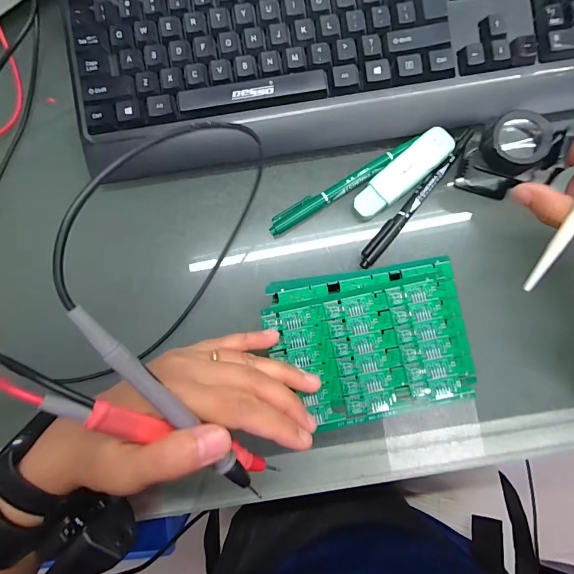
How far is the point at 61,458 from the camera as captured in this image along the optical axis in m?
0.19

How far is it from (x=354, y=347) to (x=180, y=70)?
0.24m

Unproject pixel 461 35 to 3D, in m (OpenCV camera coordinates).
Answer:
(0.132, -0.190, 0.268)

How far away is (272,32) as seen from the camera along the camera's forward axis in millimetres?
266

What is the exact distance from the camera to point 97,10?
271mm

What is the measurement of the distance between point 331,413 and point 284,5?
0.30 metres

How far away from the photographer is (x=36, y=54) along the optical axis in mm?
308

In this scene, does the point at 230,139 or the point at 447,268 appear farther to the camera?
the point at 230,139

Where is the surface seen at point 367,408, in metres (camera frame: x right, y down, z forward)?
(0.053, 0.081, 0.236)

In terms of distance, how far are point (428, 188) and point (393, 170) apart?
0.104ft

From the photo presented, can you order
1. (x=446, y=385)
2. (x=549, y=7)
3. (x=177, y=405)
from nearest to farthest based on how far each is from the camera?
(x=177, y=405), (x=446, y=385), (x=549, y=7)

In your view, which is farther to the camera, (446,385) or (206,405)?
(446,385)

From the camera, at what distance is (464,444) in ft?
0.88

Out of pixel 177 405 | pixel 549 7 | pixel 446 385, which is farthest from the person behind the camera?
pixel 549 7

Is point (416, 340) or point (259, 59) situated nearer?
point (416, 340)

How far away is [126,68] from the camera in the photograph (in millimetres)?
272

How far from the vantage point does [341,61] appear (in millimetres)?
265

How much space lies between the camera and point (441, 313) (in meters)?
0.24

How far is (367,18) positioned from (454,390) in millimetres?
275

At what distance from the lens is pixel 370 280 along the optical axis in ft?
0.81

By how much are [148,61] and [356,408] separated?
297 millimetres

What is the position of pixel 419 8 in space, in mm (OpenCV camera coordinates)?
(99, -207, 264)

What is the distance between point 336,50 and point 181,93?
0.12 meters
